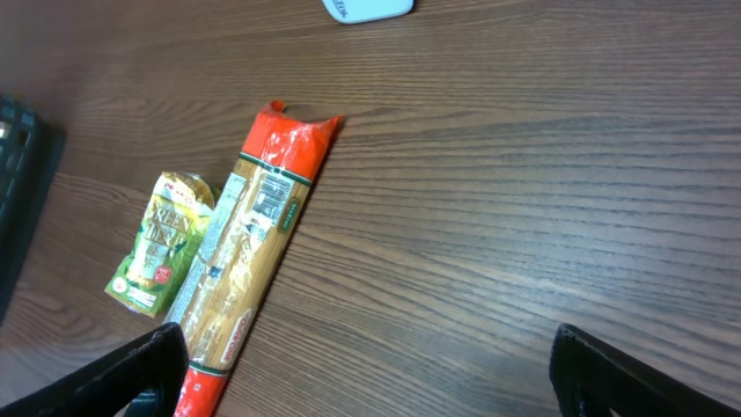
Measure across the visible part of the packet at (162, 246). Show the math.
Actual size ~ 13.9 cm
Edges: (132, 309), (196, 176)
Size in the image = sqrt((196 - 132)**2 + (309 - 176)**2) = 148 px
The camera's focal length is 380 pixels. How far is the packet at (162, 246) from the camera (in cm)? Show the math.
Depth = focal length * actual size / size in the image = 380 * 13.9 / 148 = 35.7 cm
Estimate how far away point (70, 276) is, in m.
0.478
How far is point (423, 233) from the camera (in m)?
0.294
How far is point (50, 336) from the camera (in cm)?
46.5
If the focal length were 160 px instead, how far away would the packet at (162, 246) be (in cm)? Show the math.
Depth = focal length * actual size / size in the image = 160 * 13.9 / 148 = 15.0 cm
